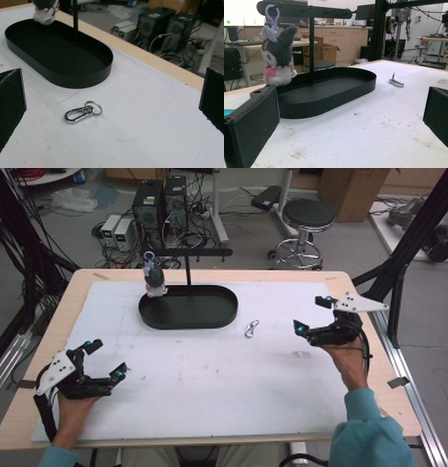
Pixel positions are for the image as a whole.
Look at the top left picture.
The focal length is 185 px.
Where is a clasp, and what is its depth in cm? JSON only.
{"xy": [82, 113], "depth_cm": 29.6}
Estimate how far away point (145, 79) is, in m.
0.378
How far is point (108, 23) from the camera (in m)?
2.298
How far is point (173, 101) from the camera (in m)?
0.331
